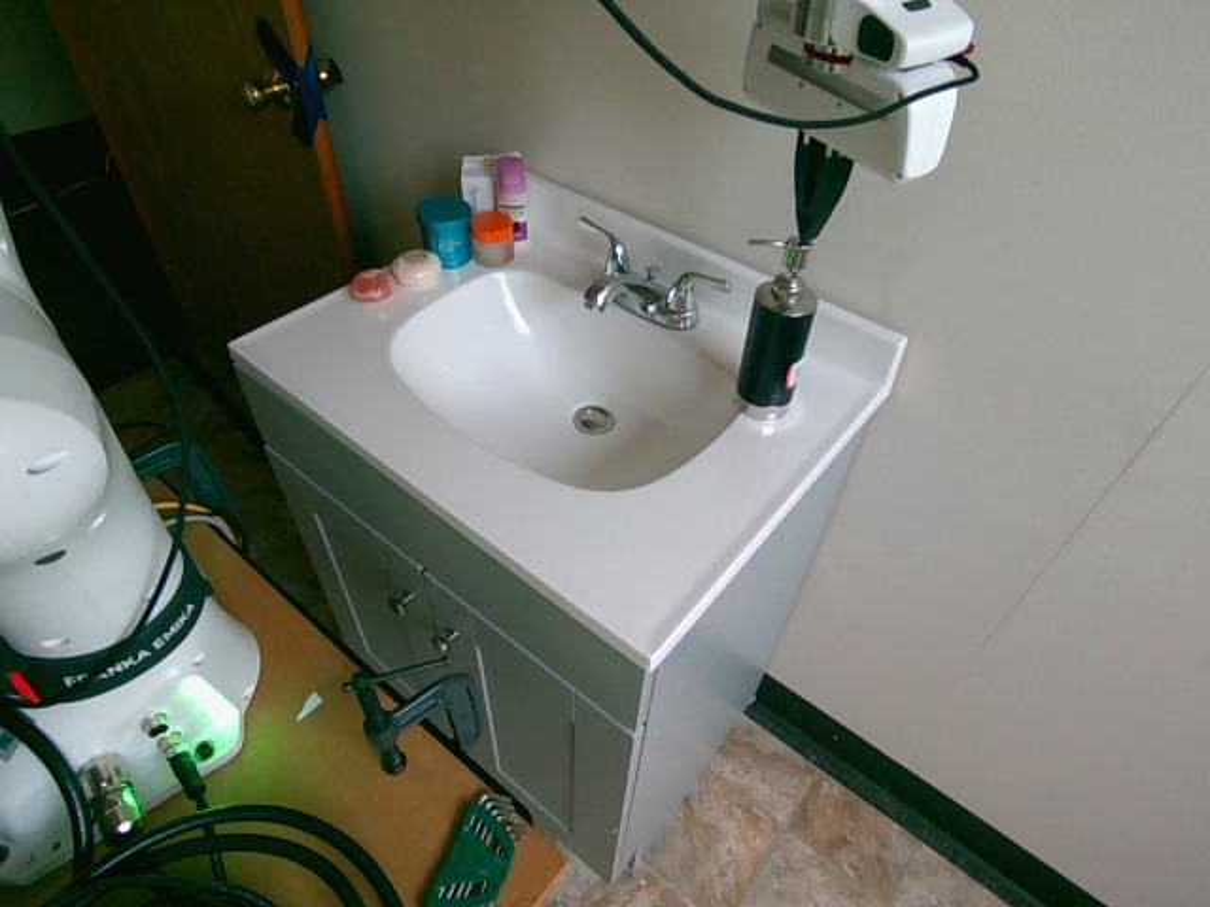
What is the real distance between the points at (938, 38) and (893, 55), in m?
0.028
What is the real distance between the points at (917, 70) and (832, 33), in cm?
6.7
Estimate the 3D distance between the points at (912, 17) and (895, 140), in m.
0.077
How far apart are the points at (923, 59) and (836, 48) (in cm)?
7.3
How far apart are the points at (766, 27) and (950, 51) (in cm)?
16.6
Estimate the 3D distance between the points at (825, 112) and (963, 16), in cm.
11.1
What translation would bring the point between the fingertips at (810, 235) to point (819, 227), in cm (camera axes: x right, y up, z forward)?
0.5, 0.3, -1.4
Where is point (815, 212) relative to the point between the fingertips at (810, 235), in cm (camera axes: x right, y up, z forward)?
-0.4, 1.0, -3.4
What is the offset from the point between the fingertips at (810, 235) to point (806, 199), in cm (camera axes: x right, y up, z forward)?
-1.2, 2.2, -3.0
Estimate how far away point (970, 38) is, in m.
0.495
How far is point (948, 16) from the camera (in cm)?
48.9
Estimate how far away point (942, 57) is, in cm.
49.3
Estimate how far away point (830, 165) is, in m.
0.604
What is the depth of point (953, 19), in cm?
48.8
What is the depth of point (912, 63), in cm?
48.5
